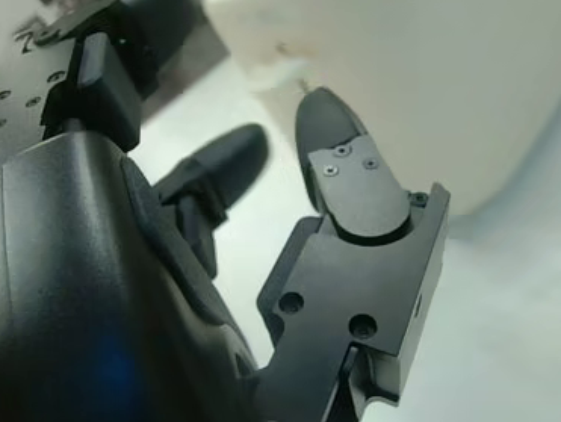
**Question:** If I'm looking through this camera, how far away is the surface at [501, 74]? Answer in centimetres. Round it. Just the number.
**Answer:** 21

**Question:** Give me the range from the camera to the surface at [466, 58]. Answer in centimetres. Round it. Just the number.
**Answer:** 20

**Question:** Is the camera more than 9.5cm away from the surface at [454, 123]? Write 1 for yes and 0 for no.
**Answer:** 1

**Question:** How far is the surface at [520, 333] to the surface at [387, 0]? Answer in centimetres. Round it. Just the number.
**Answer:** 15

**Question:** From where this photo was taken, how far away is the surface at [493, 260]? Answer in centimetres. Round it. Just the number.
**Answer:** 23

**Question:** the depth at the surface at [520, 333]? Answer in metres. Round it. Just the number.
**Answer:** 0.20

